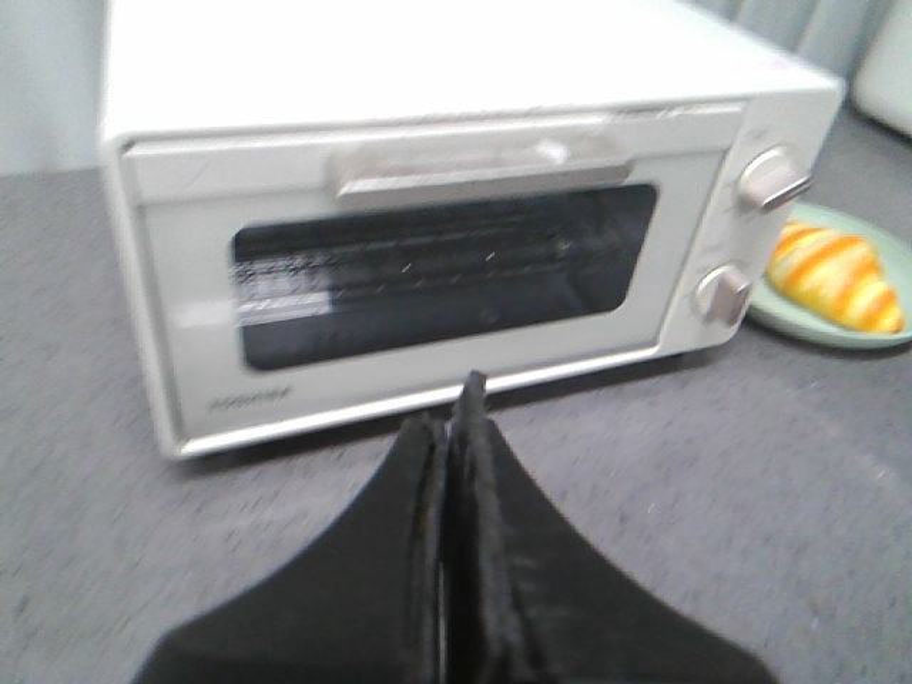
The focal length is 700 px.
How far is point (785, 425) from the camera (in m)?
0.456
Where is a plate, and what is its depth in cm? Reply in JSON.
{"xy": [771, 309], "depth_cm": 51.5}
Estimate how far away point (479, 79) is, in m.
0.324
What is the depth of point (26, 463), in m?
0.382
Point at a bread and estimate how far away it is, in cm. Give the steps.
Position in the image: (824, 270)
Edge pixels: (827, 318), (858, 237)
Apparent span = sqrt((858 - 827)**2 + (318 - 237)**2) = 87 px
True span ~ 6.8 cm
Distance from the camera = focal length * true span / apparent span = 700 * 6.8 / 87 = 54.7 cm
